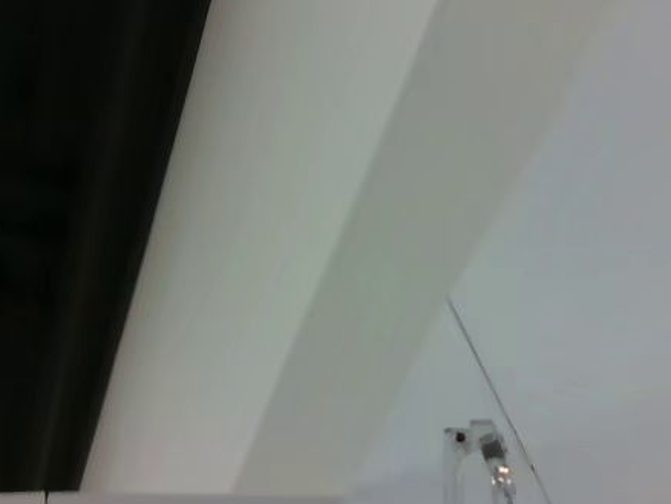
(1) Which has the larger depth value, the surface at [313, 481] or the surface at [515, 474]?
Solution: surface at [313, 481]
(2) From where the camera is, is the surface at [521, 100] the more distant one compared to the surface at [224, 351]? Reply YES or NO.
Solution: NO
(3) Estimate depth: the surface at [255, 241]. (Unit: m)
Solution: 1.79
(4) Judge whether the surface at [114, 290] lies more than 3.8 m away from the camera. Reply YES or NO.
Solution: NO
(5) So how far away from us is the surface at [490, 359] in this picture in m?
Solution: 0.87
